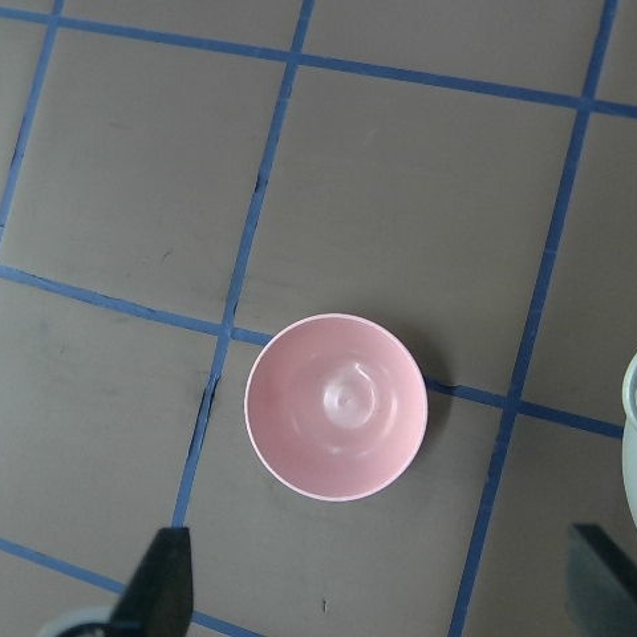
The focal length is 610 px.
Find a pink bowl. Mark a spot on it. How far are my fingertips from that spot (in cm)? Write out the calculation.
Where the fingertips would meet: at (374, 541), depth ≈ 16.0 cm
Pink bowl: at (337, 394), depth ≈ 49.1 cm
Forward = object depth − fingertip depth = 49.1 − 16.0 = 33.1 cm
Right of the fingertips ≈ -0.5 cm
Down from the fingertips ≈ 0.4 cm
Straight-line distance = √(forward² + right² + down²) = √(33.1² + (-0.5)² + 0.4²) = 33.1 cm
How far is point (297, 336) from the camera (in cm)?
46.3
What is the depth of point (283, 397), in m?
0.49
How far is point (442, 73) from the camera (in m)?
0.50
